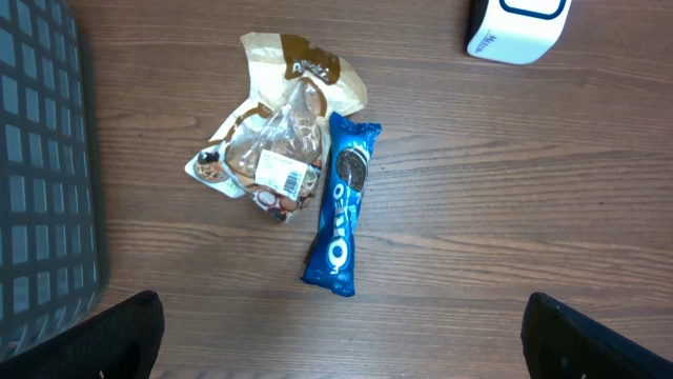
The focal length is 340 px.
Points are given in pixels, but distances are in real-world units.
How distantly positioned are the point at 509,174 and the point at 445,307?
180 millimetres

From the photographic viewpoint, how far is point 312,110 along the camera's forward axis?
38.8cm

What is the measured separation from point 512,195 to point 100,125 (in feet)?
1.627

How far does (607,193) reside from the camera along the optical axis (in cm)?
42.5

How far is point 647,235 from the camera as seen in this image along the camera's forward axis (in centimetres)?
42.5

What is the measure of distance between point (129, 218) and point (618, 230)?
0.590m

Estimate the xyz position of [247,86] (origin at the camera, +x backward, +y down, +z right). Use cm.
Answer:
(-40.5, -12.3, -10.8)

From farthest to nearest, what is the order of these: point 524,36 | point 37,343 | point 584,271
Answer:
point 584,271, point 524,36, point 37,343

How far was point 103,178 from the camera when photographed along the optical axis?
0.387m

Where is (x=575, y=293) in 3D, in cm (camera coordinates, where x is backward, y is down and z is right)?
(-41.4, 12.6, 29.1)

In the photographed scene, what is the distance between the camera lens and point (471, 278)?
40.7 cm

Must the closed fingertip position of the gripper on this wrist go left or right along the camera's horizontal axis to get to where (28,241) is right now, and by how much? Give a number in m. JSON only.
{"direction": "left", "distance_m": 0.225}

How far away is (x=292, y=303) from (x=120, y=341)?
32.7 centimetres

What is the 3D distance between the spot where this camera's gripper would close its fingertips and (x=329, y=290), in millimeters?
282

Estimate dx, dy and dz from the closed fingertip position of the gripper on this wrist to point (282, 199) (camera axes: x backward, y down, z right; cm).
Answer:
(-26.3, -2.4, -5.7)

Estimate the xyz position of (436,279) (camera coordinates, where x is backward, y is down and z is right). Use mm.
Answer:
(-404, 106, 117)

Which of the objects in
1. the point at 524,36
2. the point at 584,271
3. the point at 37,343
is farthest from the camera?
the point at 584,271

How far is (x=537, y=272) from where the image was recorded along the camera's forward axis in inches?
16.24

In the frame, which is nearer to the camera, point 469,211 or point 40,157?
point 40,157

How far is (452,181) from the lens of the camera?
0.413m

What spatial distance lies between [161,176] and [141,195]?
0.101ft

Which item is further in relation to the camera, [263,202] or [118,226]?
[118,226]

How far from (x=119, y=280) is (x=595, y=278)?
1.852 feet

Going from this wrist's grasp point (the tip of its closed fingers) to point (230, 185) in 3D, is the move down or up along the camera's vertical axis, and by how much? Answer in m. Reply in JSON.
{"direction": "up", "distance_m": 0.039}

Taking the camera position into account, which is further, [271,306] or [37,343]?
[271,306]

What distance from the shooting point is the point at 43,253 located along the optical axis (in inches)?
10.31

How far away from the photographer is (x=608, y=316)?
0.414 metres
